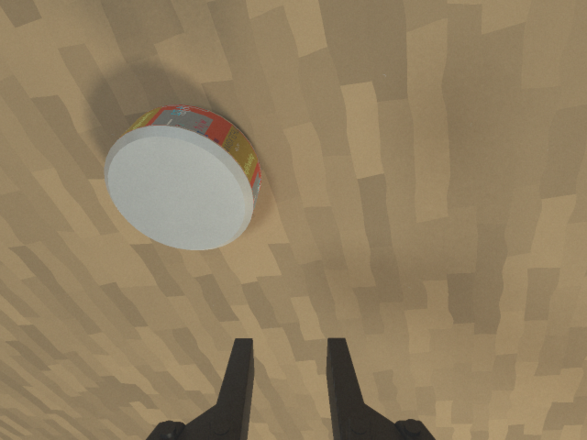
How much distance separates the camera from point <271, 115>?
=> approx. 21.7 centimeters
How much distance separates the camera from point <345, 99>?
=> approx. 20.7 centimeters
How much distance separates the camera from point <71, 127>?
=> approx. 23.6 centimeters
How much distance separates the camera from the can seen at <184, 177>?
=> approx. 20.7 centimeters
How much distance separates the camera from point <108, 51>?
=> approx. 20.5 centimeters
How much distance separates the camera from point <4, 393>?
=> approx. 48.9 centimeters
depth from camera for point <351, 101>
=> approx. 20.7 centimeters
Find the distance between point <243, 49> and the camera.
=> approx. 19.7 centimeters
